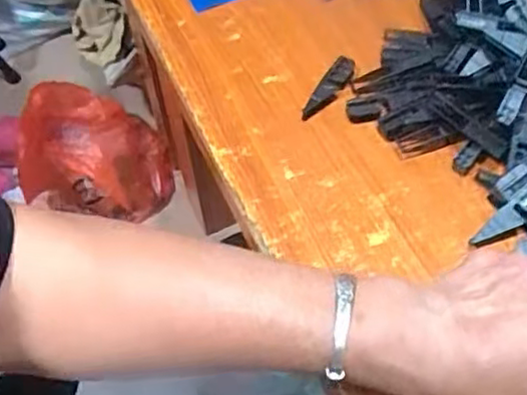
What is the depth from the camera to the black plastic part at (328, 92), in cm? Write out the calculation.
Edge pixels: (352, 59), (303, 120)
Real size across the view ~ 6.0 cm
Size in the image = sqrt((352 - 303)**2 + (120 - 59)**2) = 78 px
Focal length ~ 670 px
Distance = focal length * real size / size in the image = 670 * 6.0 / 78 = 51.5 cm
